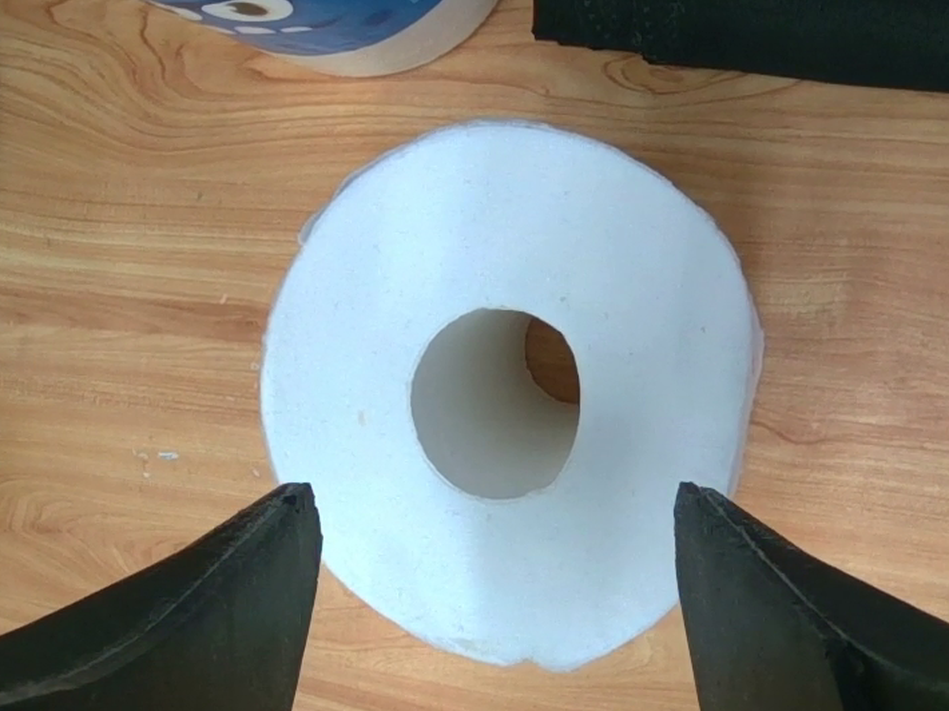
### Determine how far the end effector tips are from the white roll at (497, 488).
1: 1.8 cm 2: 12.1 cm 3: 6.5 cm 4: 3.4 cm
4: 3.4 cm

